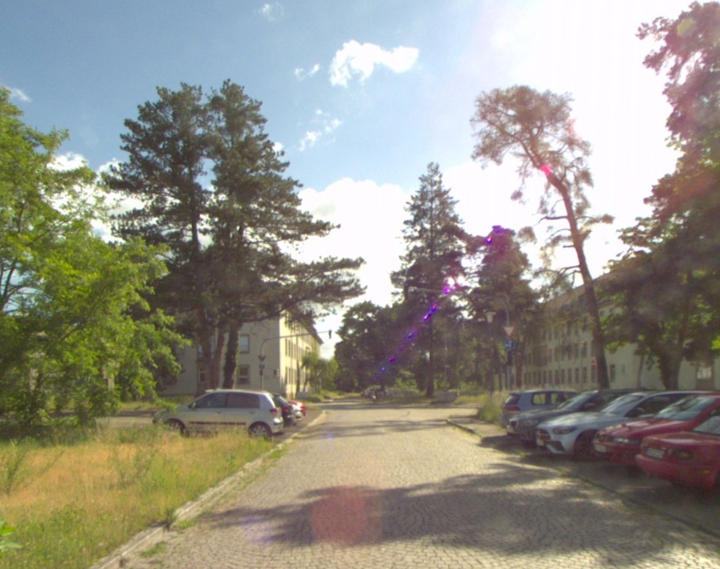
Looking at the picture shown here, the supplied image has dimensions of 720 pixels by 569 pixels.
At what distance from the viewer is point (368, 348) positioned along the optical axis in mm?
72008

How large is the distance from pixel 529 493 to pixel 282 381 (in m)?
57.8

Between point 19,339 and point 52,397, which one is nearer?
point 19,339

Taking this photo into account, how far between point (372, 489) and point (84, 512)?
4.32m

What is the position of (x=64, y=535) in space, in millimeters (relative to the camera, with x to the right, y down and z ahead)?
(-2895, 2430, 5297)

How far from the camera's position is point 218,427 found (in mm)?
16082

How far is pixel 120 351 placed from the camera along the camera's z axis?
16753mm

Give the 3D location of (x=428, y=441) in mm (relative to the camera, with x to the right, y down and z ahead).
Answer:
(2013, 4619, 16466)

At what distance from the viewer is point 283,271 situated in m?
35.0

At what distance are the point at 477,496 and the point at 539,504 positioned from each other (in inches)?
37.6

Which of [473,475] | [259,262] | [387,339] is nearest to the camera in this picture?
[473,475]

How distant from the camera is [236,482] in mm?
9768

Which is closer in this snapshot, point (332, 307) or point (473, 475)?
point (473, 475)

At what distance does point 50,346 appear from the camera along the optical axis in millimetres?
14177

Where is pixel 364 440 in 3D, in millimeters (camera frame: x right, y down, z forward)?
(142, 4989, 17992)

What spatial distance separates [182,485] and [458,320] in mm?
47348

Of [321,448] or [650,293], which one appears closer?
[321,448]

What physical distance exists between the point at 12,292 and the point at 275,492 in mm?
11634

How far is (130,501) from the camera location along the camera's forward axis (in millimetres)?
7300

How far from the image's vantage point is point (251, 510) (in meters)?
7.78

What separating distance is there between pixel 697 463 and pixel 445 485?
12.3 ft

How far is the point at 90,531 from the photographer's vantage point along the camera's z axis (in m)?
5.97

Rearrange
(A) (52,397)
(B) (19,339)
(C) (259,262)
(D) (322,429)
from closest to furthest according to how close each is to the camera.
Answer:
(B) (19,339)
(A) (52,397)
(D) (322,429)
(C) (259,262)
